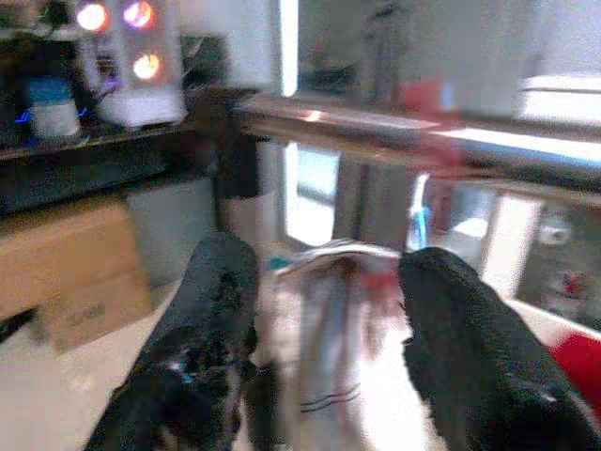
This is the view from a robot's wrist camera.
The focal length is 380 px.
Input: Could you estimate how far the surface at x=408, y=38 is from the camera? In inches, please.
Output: 39.6 in.
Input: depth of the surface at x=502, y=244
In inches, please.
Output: 27.6 in.
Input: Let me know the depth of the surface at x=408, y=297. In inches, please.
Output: 3.7 in.
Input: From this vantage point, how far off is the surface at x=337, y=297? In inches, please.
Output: 9.3 in.
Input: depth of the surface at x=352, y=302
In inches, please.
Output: 9.1 in.
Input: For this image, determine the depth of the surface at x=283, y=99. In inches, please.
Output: 6.7 in.
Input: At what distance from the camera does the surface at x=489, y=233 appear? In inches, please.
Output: 27.8 in.
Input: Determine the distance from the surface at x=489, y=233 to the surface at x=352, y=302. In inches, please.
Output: 22.6 in.
